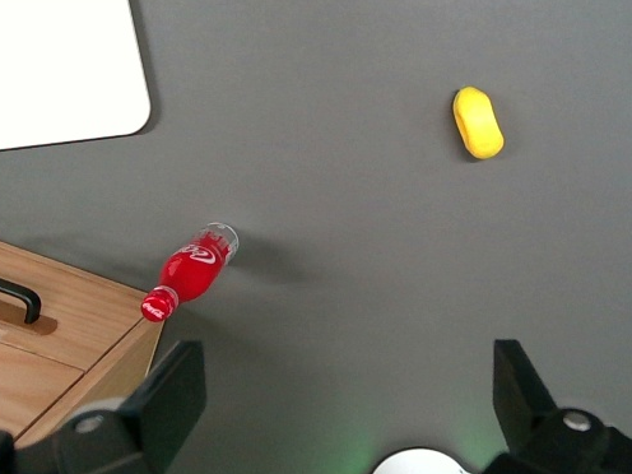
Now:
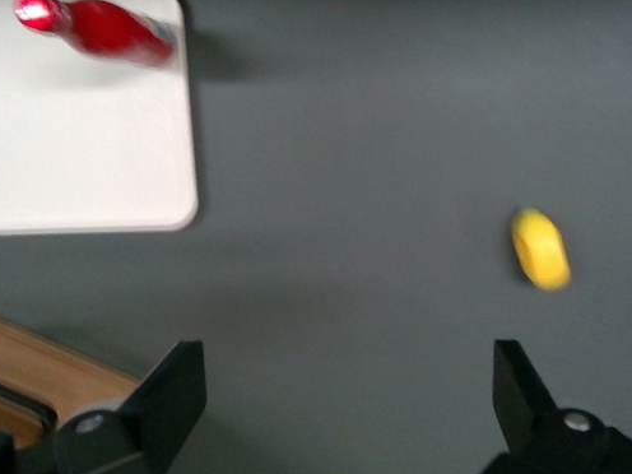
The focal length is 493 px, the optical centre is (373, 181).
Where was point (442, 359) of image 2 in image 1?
[397, 236]
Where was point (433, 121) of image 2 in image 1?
[365, 8]
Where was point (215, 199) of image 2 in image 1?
[168, 102]
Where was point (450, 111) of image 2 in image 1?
out of view
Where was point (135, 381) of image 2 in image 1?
[117, 280]
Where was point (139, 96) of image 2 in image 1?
[83, 8]
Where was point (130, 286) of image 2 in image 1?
[100, 193]
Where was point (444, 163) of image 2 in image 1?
[378, 48]
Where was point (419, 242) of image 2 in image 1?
[364, 126]
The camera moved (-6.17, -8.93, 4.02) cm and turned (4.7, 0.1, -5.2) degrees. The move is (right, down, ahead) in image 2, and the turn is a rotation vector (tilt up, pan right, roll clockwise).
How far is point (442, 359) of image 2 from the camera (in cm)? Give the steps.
Match in image 1: (397, 236)
Lens distortion: small
Corrected for the turn = (397, 236) rotated by (-4.7, -0.1, 5.2) degrees = (389, 279)
Shift in y = 279 - 359 = -80 px
Pixels from centre = 279 - 181 = 98 px
Depth = (focal length * move down - pixels from centre * move ahead) / shift = (493 * (-8.93) - 98 * 4.02) / (-80) = (-4402.49 - 393.96) / (-80) = -4796.45 / (-80) = 60.0 cm
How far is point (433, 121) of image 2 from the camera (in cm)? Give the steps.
Match in image 1: (365, 8)
Lens distortion: small
Corrected for the turn = (365, 8) rotated by (-4.7, -0.1, 5.2) degrees = (378, 52)
Shift in y = 52 - 121 = -69 px
Pixels from centre = 52 - 181 = -129 px
Depth = (focal length * move down - pixels from centre * move ahead) / shift = (493 * (-8.93) - (-129) * 4.02) / (-69) = (-4402.49 - (-518.58)) / (-69) = -3883.91 / (-69) = 56.3 cm
